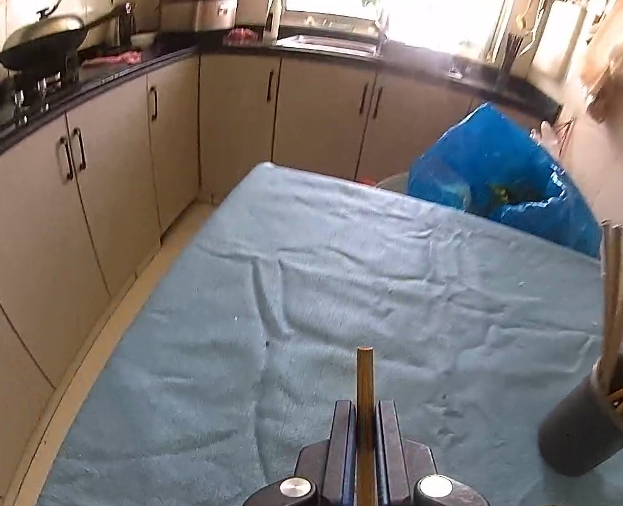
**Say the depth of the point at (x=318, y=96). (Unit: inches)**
Somewhere near 55.8 in.

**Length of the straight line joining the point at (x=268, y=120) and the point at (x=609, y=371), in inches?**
Approximately 59.8 in.

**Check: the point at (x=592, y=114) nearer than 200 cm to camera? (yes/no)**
yes

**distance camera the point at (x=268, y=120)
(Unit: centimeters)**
I'd say 152.7 cm.

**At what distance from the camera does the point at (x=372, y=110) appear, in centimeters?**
About 139.9 cm.

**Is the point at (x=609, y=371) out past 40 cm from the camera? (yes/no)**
no

